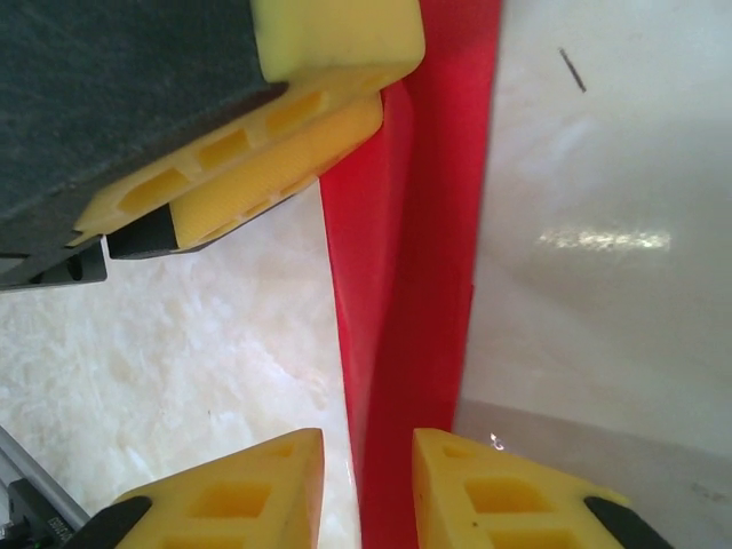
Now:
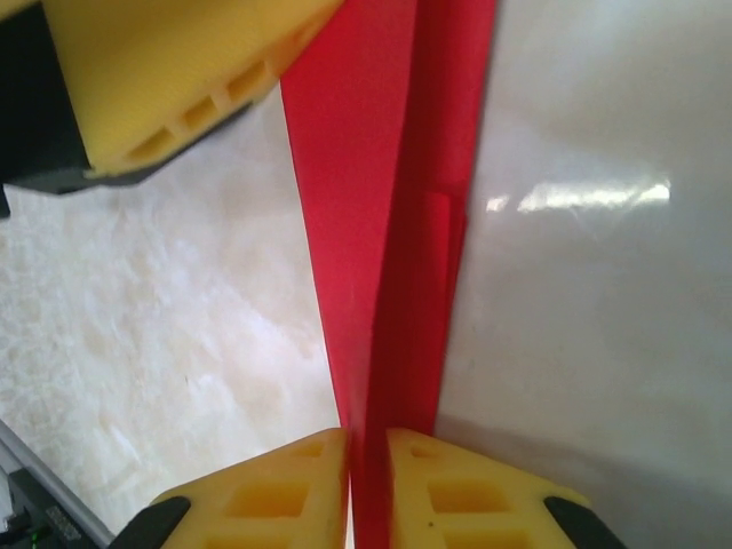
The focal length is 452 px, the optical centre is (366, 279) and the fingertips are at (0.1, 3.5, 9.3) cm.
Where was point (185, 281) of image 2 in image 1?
[217, 331]
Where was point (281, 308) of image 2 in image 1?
[302, 365]
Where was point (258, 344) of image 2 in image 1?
[278, 390]
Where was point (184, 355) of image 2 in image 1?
[209, 392]
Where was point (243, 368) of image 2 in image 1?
[262, 410]
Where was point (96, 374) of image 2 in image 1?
[118, 399]
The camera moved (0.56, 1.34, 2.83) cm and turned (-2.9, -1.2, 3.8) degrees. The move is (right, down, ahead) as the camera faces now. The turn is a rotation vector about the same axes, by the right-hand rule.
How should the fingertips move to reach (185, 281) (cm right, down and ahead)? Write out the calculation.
In image 1: (217, 331)
Lens distortion: small
Without the rotation = (217, 331) rotated by (2.9, 1.2, -3.8) degrees = (231, 317)
Parallax in x = 231 - 185 = 46 px
Pixels from centre = 231 - 366 = -135 px
Depth = (focal length * move right - pixels from centre * move ahead) / parallax = (452 * 0.56 - (-135) * 2.83) / 46 = (253.12 - (-382.05)) / 46 = 635.17 / 46 = 13.8 cm
Right of the camera = (x - centre x) * depth / focal length = (185 - 366) * 13.8 / 452 = -5.5 cm
Down from the camera = (y - centre y) * depth / focal length = (281 - 279) * 13.8 / 452 = 0.1 cm
Offset = (right, down, depth) - fingertips = (-5.5, 0.1, 13.8) - (0.1, 3.5, 9.3) = (-5.6, -3.4, 4.5) cm
Between the fingers? no
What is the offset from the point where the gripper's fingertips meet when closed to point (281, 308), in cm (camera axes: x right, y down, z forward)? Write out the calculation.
In image 1: (302, 365)
Lens distortion: small
Without the rotation = (302, 365) rotated by (2.9, 1.2, -3.8) degrees = (317, 345)
Parallax in y = 345 - 308 = 37 px
Pixels from centre = 345 - 279 = 66 px
Depth = (focal length * move down - pixels from centre * move ahead) / parallax = (452 * 1.34 - 66 * 2.83) / 37 = (605.68 - 186.78) / 37 = 418.9 / 37 = 11.3 cm
Right of the camera = (x - centre x) * depth / focal length = (281 - 366) * 11.3 / 452 = -2.1 cm
Down from the camera = (y - centre y) * depth / focal length = (308 - 279) * 11.3 / 452 = 0.7 cm
Offset = (right, down, depth) - fingertips = (-2.1, 0.7, 11.3) - (0.1, 3.5, 9.3) = (-2.2, -2.8, 2.0) cm
Between the fingers? no
